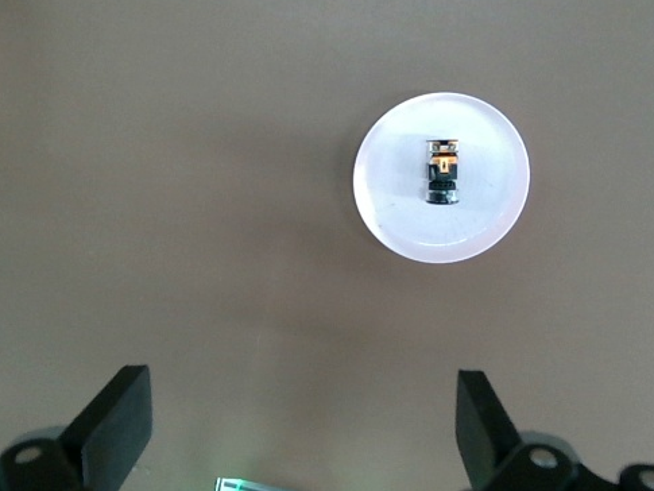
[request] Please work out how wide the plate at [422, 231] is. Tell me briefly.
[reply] 0.187 m wide.
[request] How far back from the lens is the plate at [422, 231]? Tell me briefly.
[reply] That's 0.582 m.
